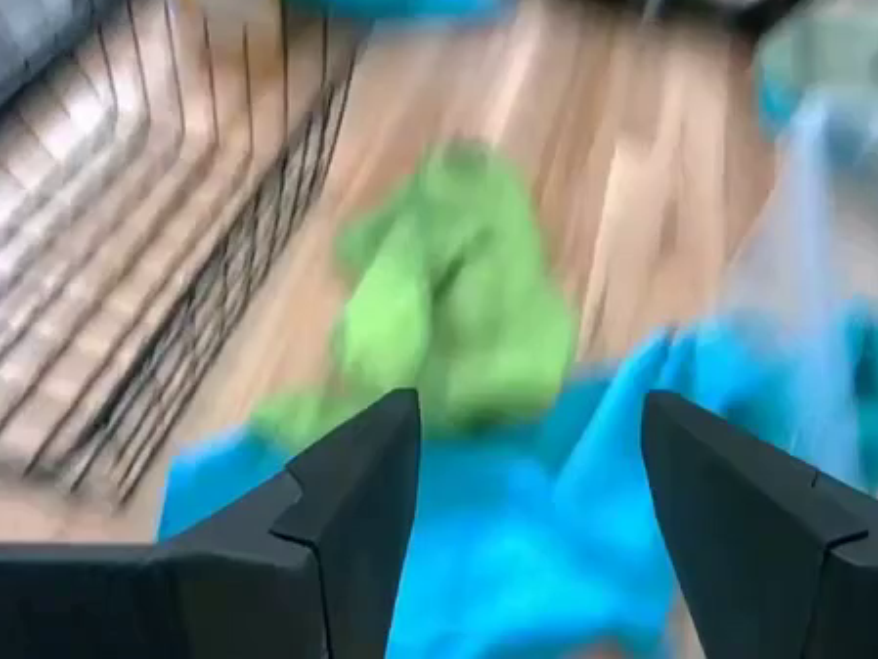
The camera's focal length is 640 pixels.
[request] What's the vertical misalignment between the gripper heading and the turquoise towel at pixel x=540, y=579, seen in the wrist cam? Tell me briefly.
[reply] It's 154 mm down.
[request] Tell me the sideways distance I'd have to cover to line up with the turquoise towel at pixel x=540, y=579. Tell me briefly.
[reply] Looks like 16 mm right.
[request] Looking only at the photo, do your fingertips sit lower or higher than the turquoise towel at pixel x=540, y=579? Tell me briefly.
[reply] The fingertips are higher in the photo.
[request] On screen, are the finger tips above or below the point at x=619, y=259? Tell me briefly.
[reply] In the picture, the finger tips are below the point at x=619, y=259.
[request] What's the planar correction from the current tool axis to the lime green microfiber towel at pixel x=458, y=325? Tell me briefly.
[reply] It's 23 mm left and 68 mm down.
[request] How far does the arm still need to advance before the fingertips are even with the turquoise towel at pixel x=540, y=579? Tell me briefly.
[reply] That'd be 129 mm.
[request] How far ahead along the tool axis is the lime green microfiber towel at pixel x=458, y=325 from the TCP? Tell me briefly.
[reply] 223 mm from the fingertips.
